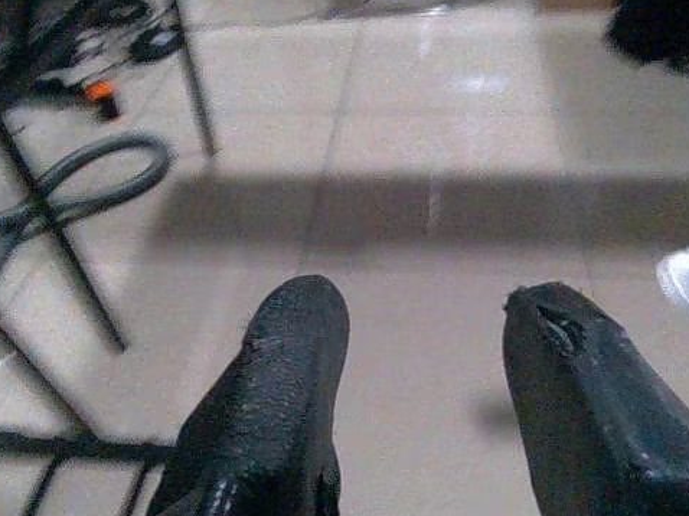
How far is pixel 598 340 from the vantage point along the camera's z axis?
72 mm

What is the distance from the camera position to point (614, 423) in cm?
6.0

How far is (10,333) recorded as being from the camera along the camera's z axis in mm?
783

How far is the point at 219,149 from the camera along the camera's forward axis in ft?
4.340

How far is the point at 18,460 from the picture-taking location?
34.28 inches

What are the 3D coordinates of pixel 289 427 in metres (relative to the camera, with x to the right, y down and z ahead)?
(-0.006, 0.018, 0.062)

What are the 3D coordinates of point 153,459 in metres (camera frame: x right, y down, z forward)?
(-0.272, 0.289, 0.849)

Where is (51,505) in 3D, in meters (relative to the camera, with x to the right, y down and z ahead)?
(-0.404, 0.342, 0.825)

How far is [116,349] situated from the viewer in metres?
0.981

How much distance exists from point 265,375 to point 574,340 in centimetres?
3.9

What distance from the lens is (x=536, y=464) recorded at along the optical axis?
7.8 centimetres

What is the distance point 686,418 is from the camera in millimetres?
62

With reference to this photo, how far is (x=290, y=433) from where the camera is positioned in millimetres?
61
